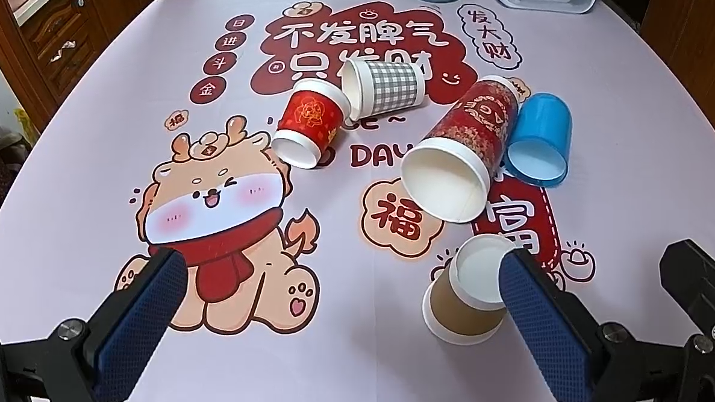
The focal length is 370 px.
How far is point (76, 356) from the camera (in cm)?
5.6
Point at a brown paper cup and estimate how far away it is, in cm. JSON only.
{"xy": [464, 299], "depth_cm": 22.3}
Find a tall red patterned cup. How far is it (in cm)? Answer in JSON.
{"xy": [464, 154], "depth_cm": 29.5}
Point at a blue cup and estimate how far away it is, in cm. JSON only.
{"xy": [540, 139], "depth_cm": 33.3}
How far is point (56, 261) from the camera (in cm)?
32.5
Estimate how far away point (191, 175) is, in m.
0.41
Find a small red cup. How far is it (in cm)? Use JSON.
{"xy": [309, 124], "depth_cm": 37.5}
